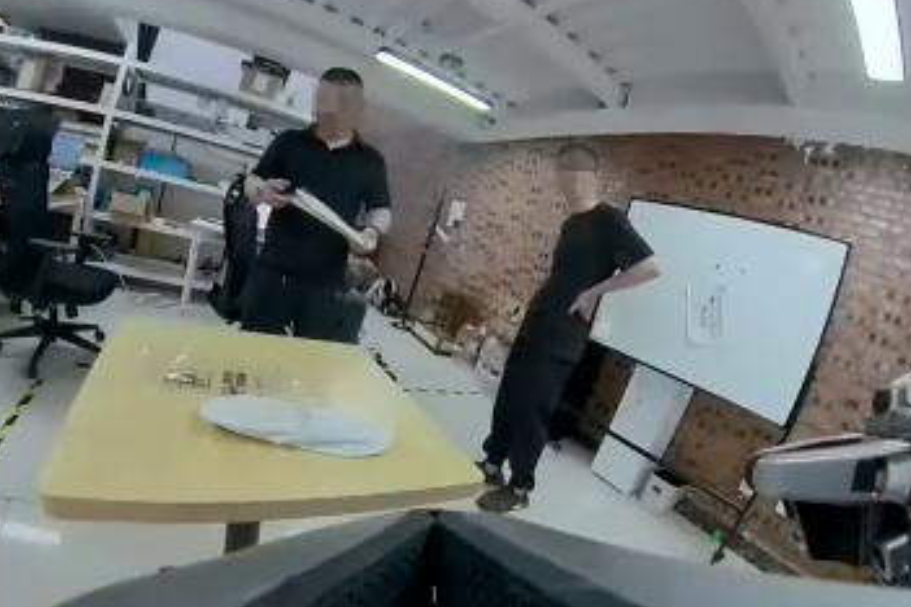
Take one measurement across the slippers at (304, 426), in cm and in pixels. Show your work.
Actual span ≈ 31.0 cm
Edges: (200, 407), (389, 443)
Span in pixels = sqrt((389 - 200)^2 + (443 - 407)^2) = 192 px
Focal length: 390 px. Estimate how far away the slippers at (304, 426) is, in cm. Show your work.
Distance from the camera = focal length * actual span / span in pixels = 390 * 31.0 / 192 = 63.0 cm
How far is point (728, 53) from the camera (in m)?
1.94
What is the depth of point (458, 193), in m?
4.74
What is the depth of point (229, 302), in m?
2.11
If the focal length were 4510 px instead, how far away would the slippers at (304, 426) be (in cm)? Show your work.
Distance from the camera = focal length * actual span / span in pixels = 4510 * 31.0 / 192 = 728.2 cm
